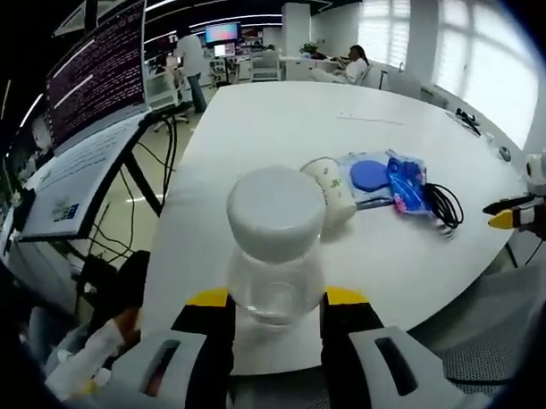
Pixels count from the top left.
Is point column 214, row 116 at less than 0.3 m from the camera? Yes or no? No
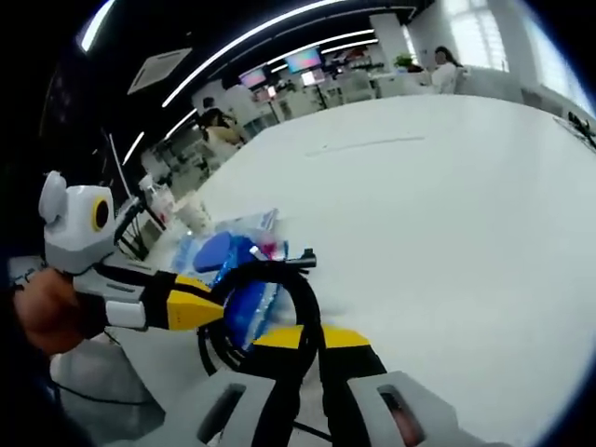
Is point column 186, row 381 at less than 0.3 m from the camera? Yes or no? Yes
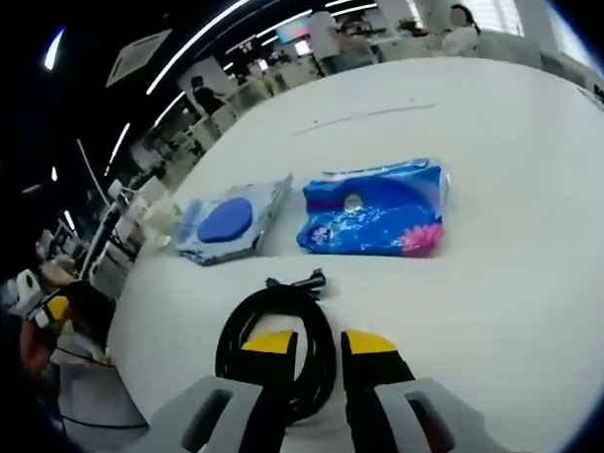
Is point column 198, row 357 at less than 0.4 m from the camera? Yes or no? Yes
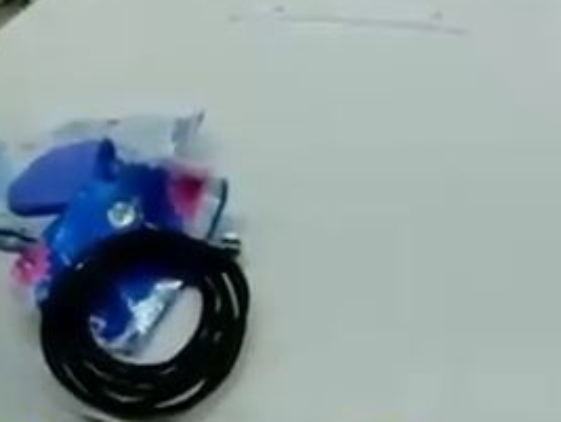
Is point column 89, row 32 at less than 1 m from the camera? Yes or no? Yes
